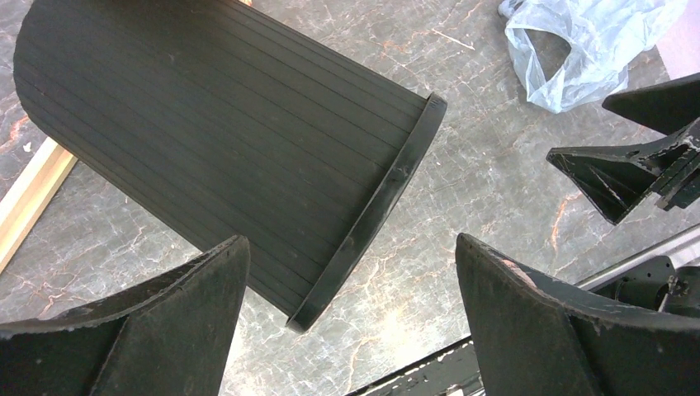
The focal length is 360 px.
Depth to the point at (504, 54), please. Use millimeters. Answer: 529
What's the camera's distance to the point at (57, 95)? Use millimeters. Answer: 254
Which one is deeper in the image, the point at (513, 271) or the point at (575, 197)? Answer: point at (575, 197)
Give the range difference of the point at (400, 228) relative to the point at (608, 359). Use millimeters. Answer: 397
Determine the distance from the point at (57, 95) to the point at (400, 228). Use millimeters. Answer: 357
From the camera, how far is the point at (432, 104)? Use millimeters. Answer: 250
